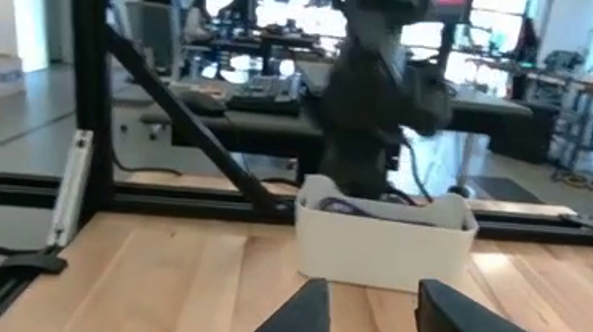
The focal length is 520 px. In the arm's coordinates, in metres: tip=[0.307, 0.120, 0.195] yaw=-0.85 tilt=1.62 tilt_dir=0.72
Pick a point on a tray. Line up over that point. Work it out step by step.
Tray: pixel (382, 245)
Spot straight below the gripper: below the image
Error right in the image ≈ 0.061 m
Error up in the image ≈ 0.407 m
Image right, in the arm's axes = (cos(yaw), sin(yaw)) = (cos(-0.85), sin(-0.85)) = (0.660, -0.751)
Image up, in the arm's axes = (-sin(yaw), cos(yaw)) = (0.751, 0.660)
Move = error right × image right + error up × image up = 0.061 × (0.660, -0.751) + 0.407 × (0.751, 0.660) = (0.346, 0.223) m
New position = tip + move = (0.307, 0.120) + (0.346, 0.223) = (0.653, 0.343) m
Distance to move = √(0.346² + 0.223²) = 0.412 m
Lined up already (within 0.02 m)? 0.412 ≥ 0.02, so no
